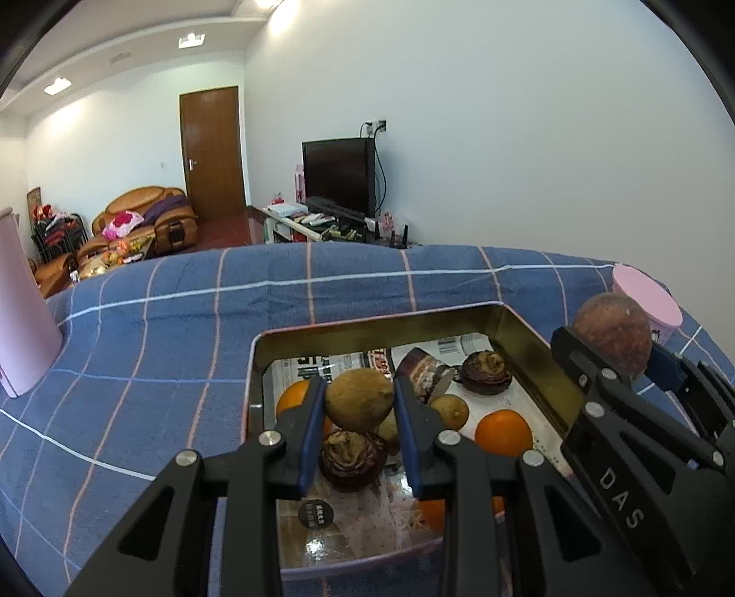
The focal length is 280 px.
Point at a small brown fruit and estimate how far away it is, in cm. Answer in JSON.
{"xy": [358, 402], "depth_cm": 10.3}
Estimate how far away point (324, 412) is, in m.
0.11
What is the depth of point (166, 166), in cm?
284.0
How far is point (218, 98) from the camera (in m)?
2.78
